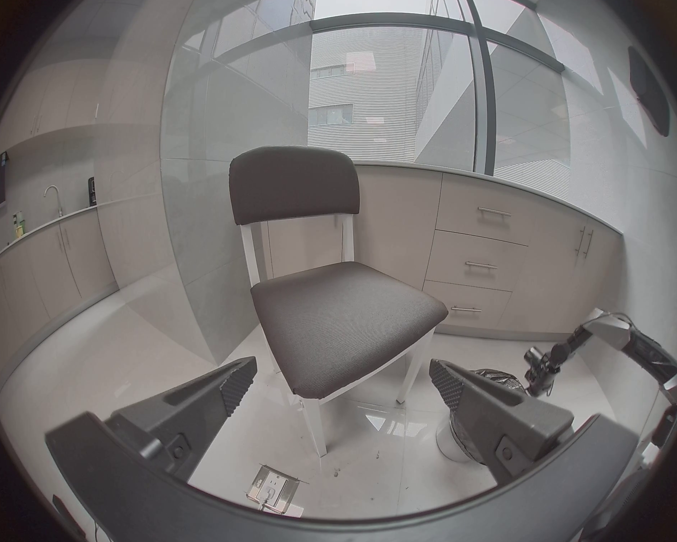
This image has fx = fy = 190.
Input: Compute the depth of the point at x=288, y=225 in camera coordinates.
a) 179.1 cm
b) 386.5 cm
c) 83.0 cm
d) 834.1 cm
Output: c) 83.0 cm
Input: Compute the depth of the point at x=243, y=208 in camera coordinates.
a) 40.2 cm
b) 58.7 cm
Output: a) 40.2 cm
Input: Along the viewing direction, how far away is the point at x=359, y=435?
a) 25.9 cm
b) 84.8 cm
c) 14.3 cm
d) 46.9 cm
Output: d) 46.9 cm
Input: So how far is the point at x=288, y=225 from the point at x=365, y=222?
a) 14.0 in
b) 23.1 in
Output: a) 14.0 in
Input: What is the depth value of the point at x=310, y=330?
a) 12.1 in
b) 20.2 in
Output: a) 12.1 in
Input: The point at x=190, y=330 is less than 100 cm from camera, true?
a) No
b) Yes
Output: b) Yes
